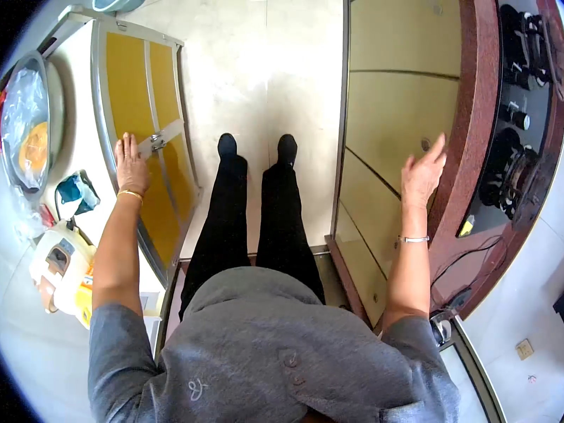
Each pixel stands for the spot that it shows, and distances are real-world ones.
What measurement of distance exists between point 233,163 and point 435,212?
2.917 feet

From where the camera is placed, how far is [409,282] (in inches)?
12.96

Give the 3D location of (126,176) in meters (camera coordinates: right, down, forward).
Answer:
(-0.327, -0.073, 0.365)

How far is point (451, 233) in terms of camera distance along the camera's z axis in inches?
14.98

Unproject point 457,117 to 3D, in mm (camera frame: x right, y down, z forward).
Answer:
(305, -171, 265)

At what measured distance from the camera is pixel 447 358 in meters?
0.655

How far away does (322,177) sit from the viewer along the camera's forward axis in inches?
46.08

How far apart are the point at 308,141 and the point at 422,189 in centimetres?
78.9

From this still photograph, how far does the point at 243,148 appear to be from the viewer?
104.4cm

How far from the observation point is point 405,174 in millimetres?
354

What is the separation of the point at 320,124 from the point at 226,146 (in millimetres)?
472

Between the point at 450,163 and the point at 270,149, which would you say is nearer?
the point at 450,163

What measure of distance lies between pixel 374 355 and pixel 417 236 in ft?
0.812

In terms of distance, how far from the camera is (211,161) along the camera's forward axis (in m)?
1.049

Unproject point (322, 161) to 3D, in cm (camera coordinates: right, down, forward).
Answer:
(21.3, -26.4, 111.4)

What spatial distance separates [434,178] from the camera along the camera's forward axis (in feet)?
1.110

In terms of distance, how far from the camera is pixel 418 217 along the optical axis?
341 mm

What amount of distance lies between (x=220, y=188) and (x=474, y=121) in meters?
0.865

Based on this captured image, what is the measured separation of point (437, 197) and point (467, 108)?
0.652 feet
